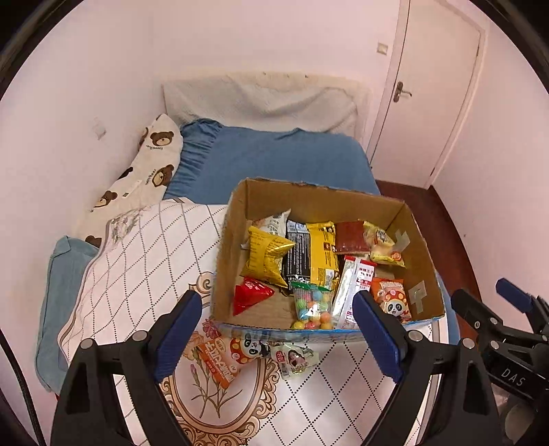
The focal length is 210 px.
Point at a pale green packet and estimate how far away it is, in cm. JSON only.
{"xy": [295, 359], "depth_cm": 27.0}
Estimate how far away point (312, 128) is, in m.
1.343
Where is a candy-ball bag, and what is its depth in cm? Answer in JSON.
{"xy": [312, 305], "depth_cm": 28.7}
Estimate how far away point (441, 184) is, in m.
1.544
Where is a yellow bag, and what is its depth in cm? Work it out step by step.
Pixel: (268, 257)
Edges: (263, 281), (272, 234)
Size in pixels = √((272 − 263)² + (281 − 234)²) = 48 px
Physical size ≈ 7.3 cm
Distance = focal length × physical size / size in pixels = 210 × 7.3 / 48 = 31.9 cm
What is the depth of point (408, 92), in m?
1.048
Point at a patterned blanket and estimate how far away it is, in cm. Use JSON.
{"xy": [144, 261], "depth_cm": 35.1}
